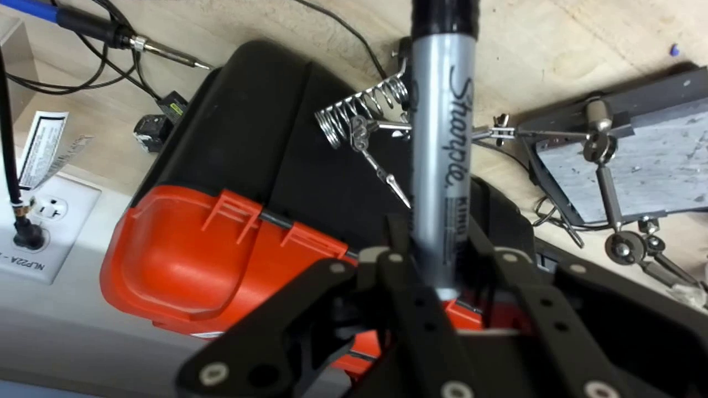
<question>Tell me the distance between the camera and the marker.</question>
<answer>0.133 metres</answer>
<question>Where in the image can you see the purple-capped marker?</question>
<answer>This photo doesn't show any purple-capped marker.</answer>
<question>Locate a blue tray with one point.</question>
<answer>This image doesn't seem to have a blue tray in it.</answer>
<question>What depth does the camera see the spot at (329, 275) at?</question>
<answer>0.116 metres</answer>
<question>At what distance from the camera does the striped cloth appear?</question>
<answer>No striped cloth in view, so I can't say.</answer>
